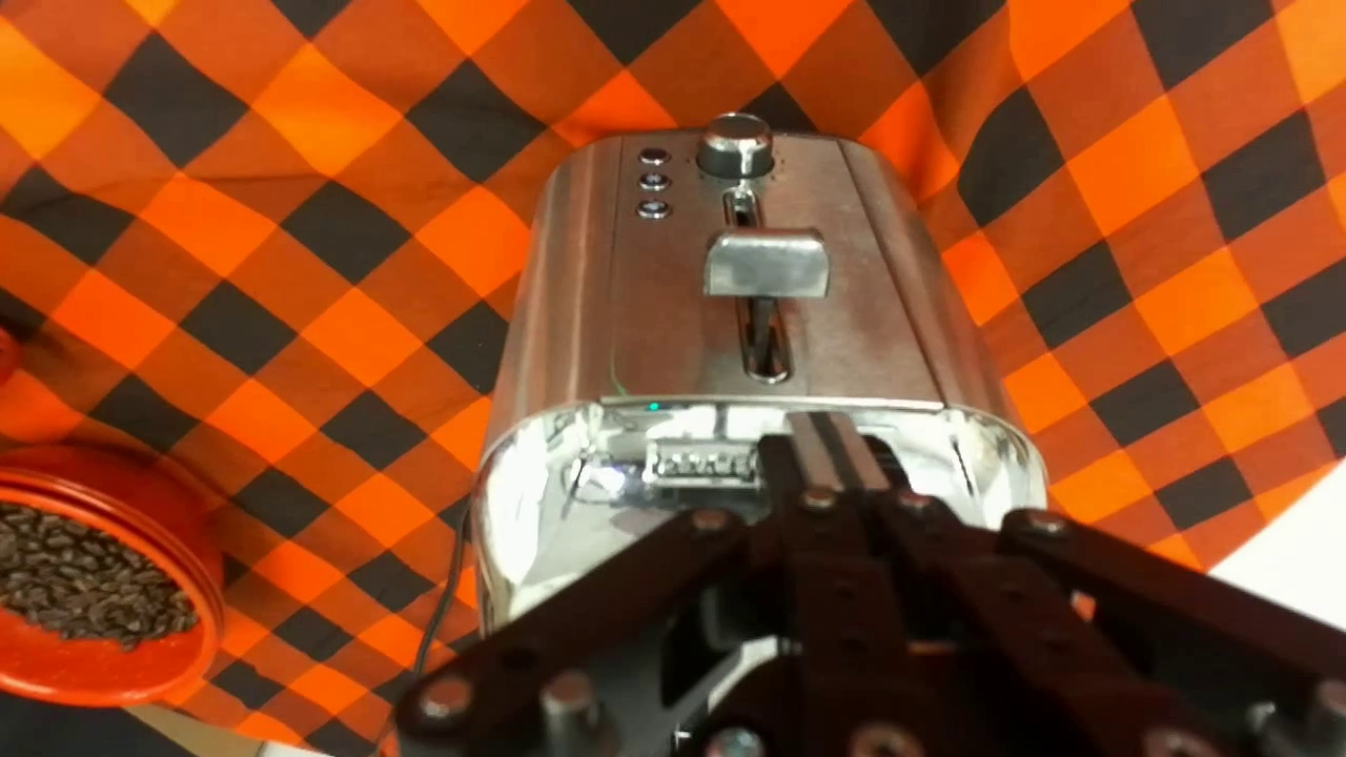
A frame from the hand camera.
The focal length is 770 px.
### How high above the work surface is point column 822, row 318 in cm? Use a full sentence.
Measured up from the work surface, point column 822, row 318 is at 13.4 centimetres.

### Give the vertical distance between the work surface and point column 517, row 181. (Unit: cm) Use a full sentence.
Relative to the work surface, the height of point column 517, row 181 is 0.0 centimetres.

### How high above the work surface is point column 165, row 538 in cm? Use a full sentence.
Relative to the work surface, the height of point column 165, row 538 is 5.4 centimetres.

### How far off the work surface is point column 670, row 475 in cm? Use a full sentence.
Measured up from the work surface, point column 670, row 475 is at 17.4 centimetres.

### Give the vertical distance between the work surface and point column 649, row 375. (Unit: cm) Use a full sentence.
Relative to the work surface, the height of point column 649, row 375 is 15.6 centimetres.

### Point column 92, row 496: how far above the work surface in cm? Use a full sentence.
Measured up from the work surface, point column 92, row 496 is at 5.3 centimetres.

